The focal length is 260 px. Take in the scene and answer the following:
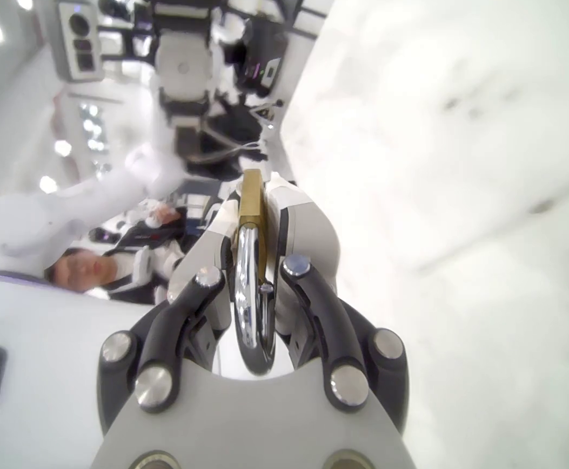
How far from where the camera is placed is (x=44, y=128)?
355.7 centimetres

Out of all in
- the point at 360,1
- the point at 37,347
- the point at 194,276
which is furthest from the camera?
the point at 360,1

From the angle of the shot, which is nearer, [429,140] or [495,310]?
[495,310]

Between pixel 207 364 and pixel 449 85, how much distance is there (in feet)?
0.890

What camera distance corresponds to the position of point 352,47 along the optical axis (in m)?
0.329

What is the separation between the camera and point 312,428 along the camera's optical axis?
55 mm

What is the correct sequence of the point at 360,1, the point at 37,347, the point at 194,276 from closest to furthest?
the point at 194,276 < the point at 37,347 < the point at 360,1

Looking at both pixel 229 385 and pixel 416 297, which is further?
pixel 416 297

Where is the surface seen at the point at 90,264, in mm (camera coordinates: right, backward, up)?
(-739, -932, -117)

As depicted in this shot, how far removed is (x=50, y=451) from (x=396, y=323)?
392mm

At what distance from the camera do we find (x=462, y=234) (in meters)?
0.214

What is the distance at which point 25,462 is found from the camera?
0.781 ft

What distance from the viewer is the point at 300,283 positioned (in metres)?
0.081

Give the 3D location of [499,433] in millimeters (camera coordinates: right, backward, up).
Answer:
(150, -189, -139)

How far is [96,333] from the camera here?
327 millimetres

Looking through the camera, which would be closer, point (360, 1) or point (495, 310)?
point (495, 310)

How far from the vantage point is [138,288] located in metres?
1.039

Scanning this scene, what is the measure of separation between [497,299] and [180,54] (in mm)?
310

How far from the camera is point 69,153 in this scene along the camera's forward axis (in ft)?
12.574

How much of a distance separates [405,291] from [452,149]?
0.137 meters

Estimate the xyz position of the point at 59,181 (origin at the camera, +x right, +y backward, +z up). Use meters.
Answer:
(-3.602, -3.714, 0.828)

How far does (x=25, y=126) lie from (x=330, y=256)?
17.798ft

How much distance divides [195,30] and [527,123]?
0.824 feet
